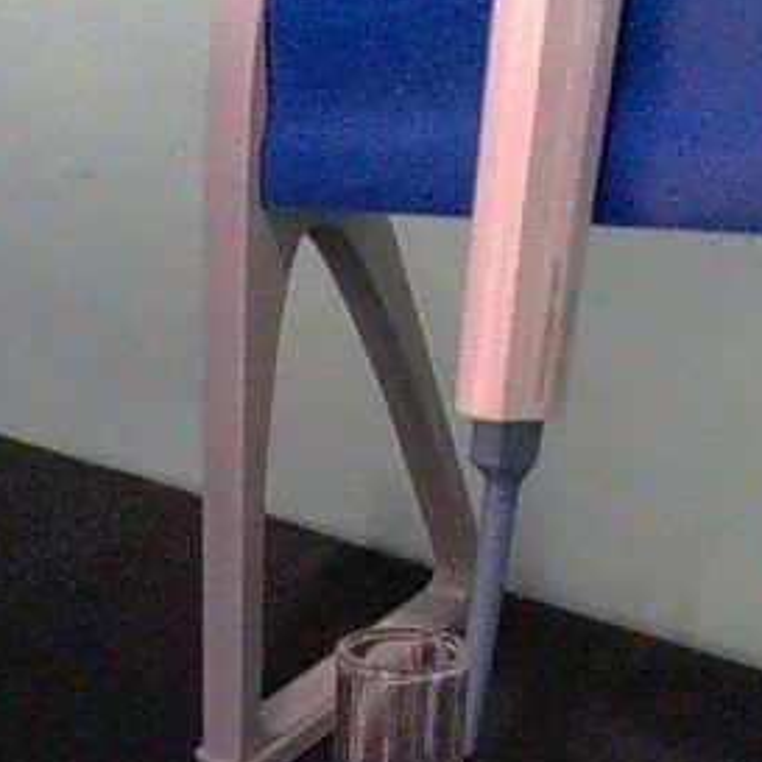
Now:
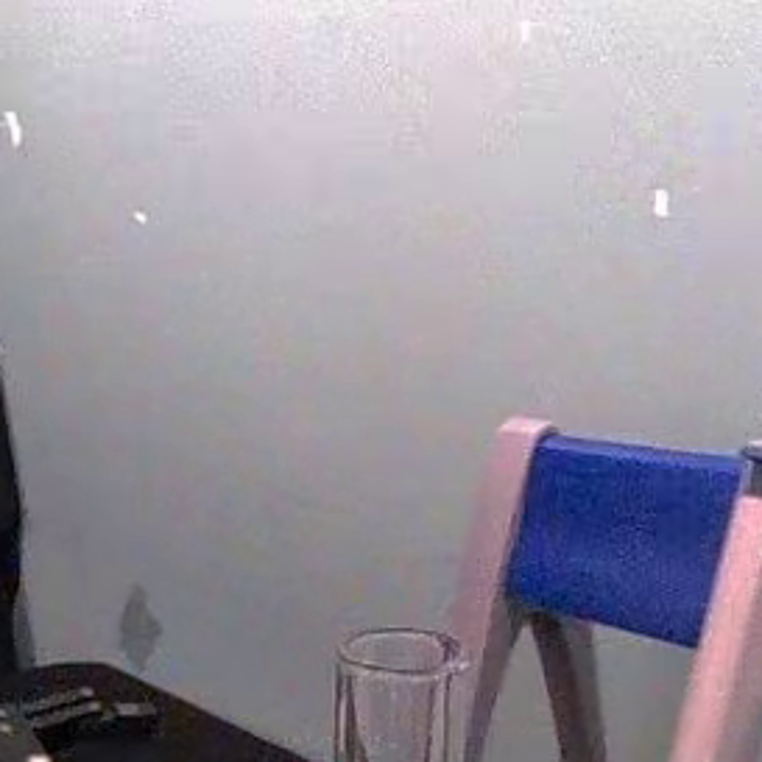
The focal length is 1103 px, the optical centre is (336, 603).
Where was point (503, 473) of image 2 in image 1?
[235, 35]
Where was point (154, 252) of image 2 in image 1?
out of view
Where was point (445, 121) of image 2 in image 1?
out of view
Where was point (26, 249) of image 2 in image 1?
out of view
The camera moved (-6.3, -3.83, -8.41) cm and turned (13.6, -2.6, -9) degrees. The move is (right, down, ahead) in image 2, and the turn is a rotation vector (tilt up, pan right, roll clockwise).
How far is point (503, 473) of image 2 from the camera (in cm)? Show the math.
Match in image 1: (235, 35)
Lens distortion: small
With the camera's turn undone = (235, 35) rotated by (-13.6, 2.6, 9) degrees = (355, 331)
Shift in x = 355 - 503 = -148 px
Pixels from centre = 355 - 336 = 19 px
Depth = (focal length * move right - pixels from centre * move ahead) / shift = (1103 * (-6.3) - 19 * (-8.41)) / (-148) = (-6948.9 - (-159.79)) / (-148) = -6789.11 / (-148) = 45.9 cm
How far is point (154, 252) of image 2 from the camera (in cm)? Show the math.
Match in image 1: out of view, so can't triangulate
Estimated depth: about 80.6 cm
